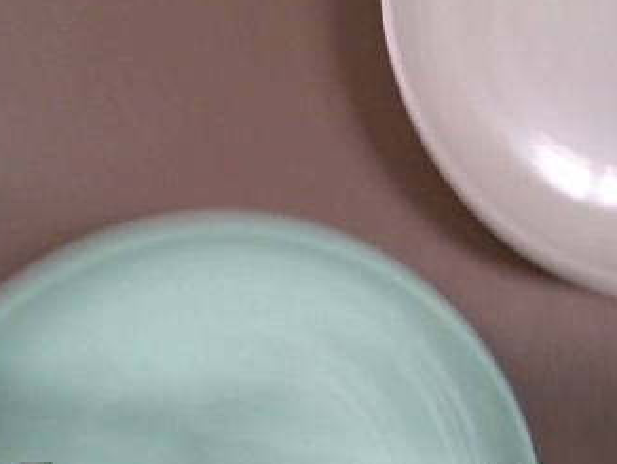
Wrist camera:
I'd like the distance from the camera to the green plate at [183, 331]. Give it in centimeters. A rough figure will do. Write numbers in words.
twenty-two centimetres
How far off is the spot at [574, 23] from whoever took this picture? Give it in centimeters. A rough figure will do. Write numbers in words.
twenty-four centimetres
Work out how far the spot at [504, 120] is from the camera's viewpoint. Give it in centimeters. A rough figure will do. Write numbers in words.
twenty-three centimetres
